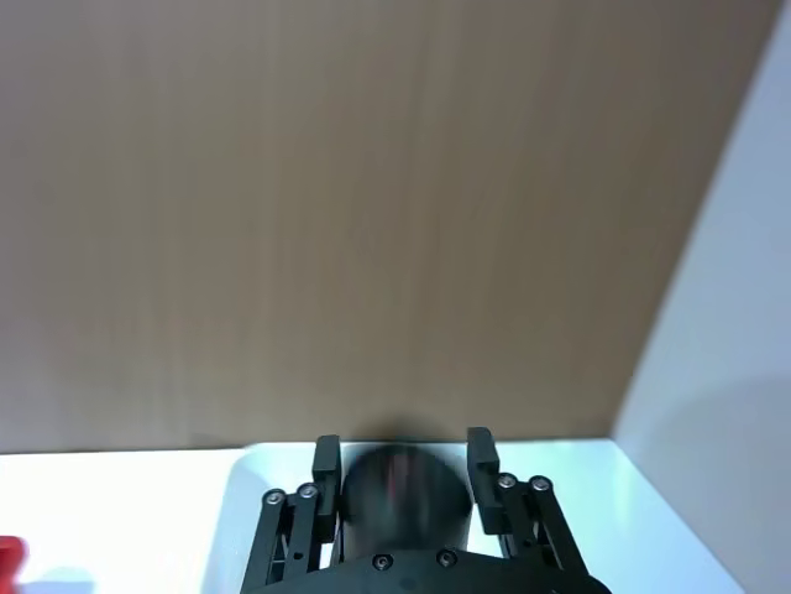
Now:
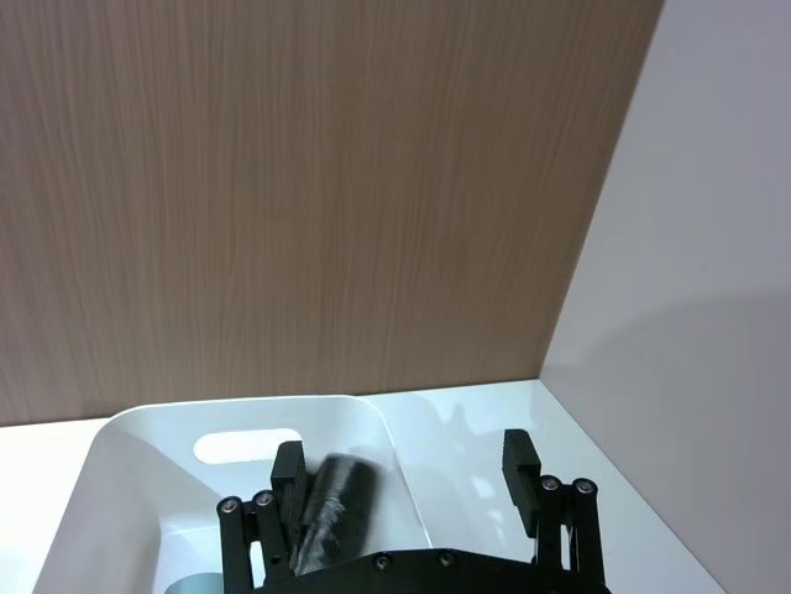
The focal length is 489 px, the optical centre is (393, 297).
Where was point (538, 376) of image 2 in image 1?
[609, 436]
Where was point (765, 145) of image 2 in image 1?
out of view
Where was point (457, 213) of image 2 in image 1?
[544, 277]
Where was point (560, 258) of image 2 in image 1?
[639, 321]
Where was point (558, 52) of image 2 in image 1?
[648, 135]
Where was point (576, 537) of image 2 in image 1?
on the gripper
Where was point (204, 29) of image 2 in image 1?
[339, 114]
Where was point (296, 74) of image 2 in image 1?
[411, 152]
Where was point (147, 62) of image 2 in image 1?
[289, 141]
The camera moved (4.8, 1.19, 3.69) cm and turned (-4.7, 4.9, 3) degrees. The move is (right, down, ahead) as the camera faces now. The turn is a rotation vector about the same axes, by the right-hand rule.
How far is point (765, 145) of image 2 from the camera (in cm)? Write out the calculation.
Same point in image 1: out of view, so can't triangulate
Depth ≈ 35.0 cm
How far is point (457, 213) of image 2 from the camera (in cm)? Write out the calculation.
Same point in image 1: (544, 277)
Lens distortion: small
With the camera's turn undone = (544, 277) rotated by (4.7, -4.9, -3) degrees = (498, 231)
Parallax in x = 498 − 457 = 41 px
Pixels from centre = 498 − 393 = 105 px
Depth = (focal length × move right − pixels from centre × move ahead) / parallax = (489 × 4.8 − 105 × 3.69) / 41 = (2347.2 − 387.45) / 41 = 1959.75 / 41 = 47.8 cm
